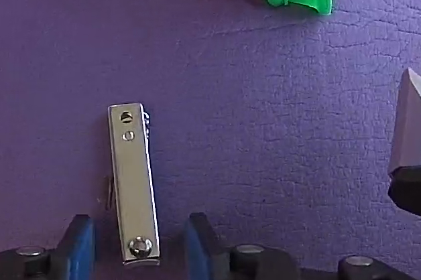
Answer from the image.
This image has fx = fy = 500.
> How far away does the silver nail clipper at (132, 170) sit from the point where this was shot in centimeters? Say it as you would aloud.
Seventeen centimetres.
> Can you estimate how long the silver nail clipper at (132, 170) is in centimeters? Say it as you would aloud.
Five centimetres.
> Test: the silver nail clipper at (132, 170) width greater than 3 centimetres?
No.
